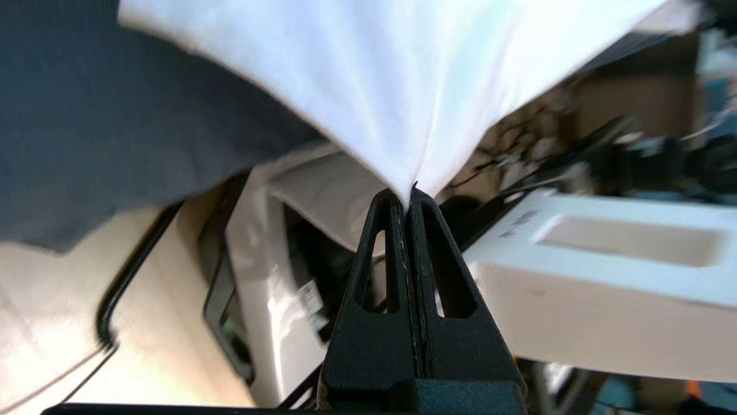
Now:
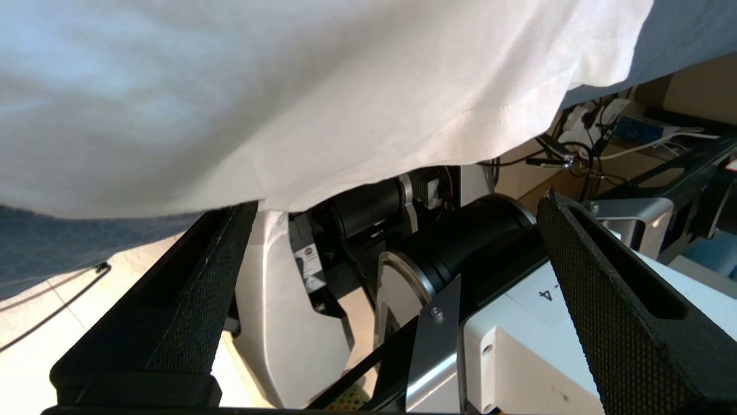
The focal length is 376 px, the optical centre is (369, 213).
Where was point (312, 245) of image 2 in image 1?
[310, 282]
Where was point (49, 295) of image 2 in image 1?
[53, 389]
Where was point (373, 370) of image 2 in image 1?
hidden
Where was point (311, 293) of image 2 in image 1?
[318, 330]
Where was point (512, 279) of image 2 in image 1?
[481, 232]
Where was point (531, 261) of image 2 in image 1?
[492, 219]
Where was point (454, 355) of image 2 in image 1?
hidden
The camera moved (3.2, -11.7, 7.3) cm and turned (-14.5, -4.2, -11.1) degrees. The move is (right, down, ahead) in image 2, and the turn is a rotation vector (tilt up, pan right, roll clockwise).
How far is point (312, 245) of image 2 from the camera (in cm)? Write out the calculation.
Match in image 1: (310, 282)
Lens distortion: small
Without the rotation = (310, 282) rotated by (14.5, 4.2, 11.1) degrees = (336, 177)
Shift in y = 177 − 245 = -68 px
Pixels from centre = 177 − 213 = -36 px
Depth = (focal length × move down − pixels from centre × move ahead) / shift = (376 × (-11.7) − (-36) × 7.3) / (-68) = (-4399.2 − (-262.8)) / (-68) = -4136.4 / (-68) = 60.8 cm
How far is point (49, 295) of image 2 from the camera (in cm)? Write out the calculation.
Match in image 1: (53, 389)
Lens distortion: small
Without the rotation = (53, 389) rotated by (14.5, 4.2, 11.1) degrees = (98, 225)
Shift in y = 225 − 295 = -70 px
Pixels from centre = 225 − 213 = 12 px
Depth = (focal length × move down − pixels from centre × move ahead) / shift = (376 × (-11.7) − 12 × 7.3) / (-70) = (-4399.2 − 87.6) / (-70) = -4486.8 / (-70) = 64.1 cm
